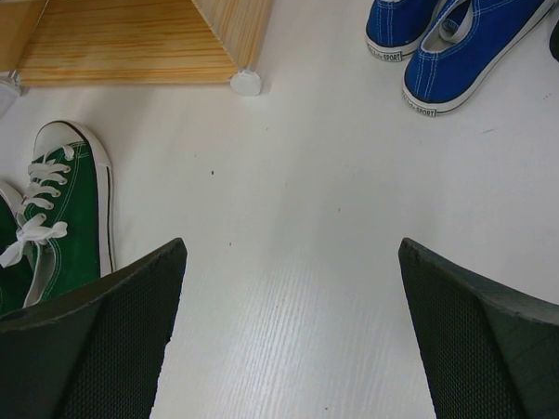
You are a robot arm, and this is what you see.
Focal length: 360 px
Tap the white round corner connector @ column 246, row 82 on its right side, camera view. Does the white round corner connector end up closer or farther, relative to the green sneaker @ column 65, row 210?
closer
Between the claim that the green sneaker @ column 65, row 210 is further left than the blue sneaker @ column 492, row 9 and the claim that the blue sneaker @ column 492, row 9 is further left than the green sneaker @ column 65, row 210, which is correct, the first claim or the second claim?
the first claim
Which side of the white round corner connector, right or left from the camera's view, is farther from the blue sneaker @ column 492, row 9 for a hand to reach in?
left
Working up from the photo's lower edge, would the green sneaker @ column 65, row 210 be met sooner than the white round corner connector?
yes
